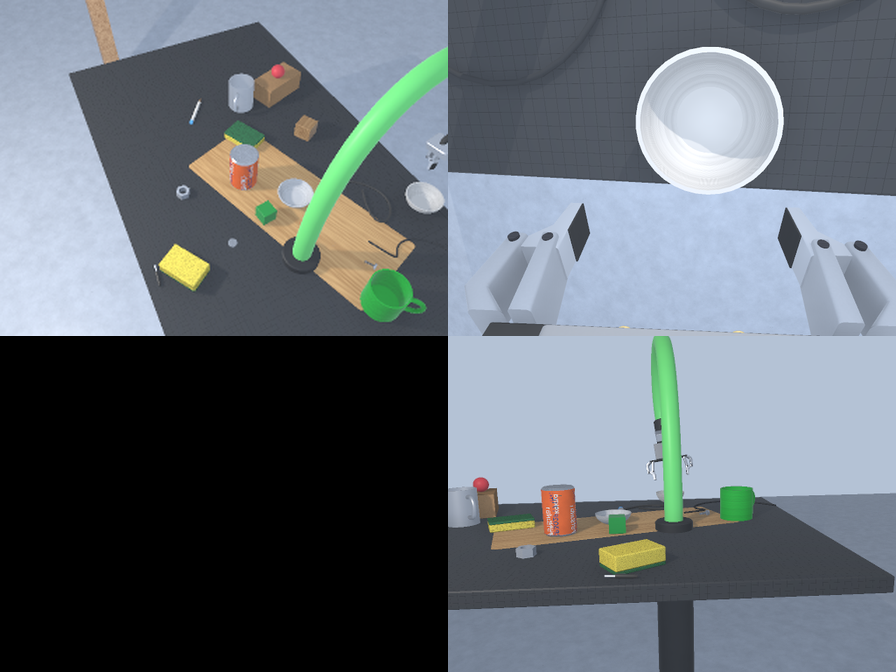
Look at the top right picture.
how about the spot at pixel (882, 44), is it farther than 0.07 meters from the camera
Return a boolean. true
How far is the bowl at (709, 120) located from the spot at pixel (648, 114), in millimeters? 46 millimeters
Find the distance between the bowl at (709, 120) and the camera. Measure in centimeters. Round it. 20 centimeters
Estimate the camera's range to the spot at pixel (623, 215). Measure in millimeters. 1059 millimeters
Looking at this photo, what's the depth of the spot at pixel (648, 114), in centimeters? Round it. 18 centimeters
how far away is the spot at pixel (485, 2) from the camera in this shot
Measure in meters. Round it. 0.21 meters
